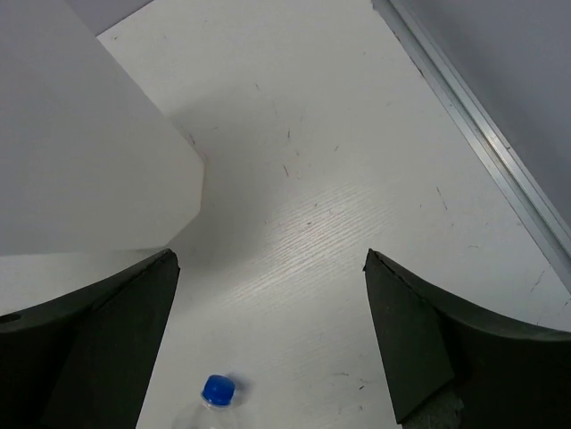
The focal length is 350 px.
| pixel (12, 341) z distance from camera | 6.1 centimetres |
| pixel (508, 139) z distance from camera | 36.8 centimetres |
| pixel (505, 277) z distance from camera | 34.2 centimetres |
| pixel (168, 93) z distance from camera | 46.7 centimetres |
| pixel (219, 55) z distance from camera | 46.0 centimetres |
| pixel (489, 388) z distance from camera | 6.1 centimetres |
